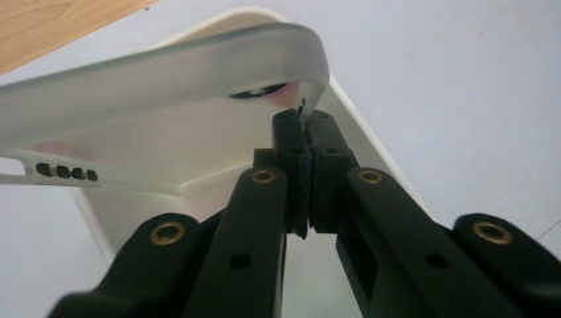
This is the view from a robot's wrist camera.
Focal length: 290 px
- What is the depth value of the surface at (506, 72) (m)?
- 0.216m
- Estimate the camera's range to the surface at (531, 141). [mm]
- 202mm
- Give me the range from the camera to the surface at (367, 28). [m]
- 0.225m
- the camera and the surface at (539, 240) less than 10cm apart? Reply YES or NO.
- NO
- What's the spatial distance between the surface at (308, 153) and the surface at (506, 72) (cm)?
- 21.6cm
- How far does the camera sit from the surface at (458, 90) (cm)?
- 21.2cm
